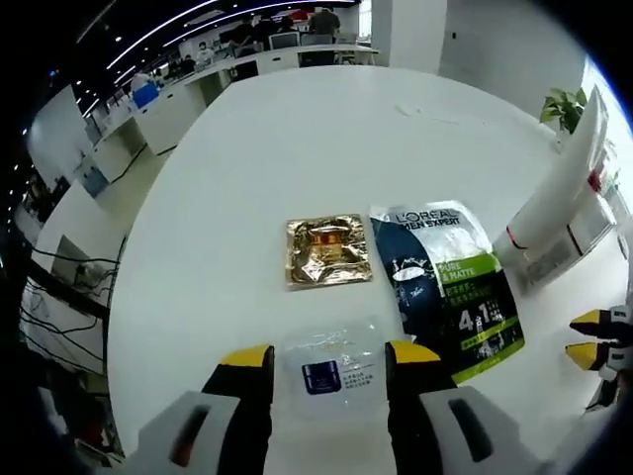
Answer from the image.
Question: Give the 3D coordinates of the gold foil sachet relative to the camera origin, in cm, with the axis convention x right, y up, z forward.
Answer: 0.2, -0.1, 16.3

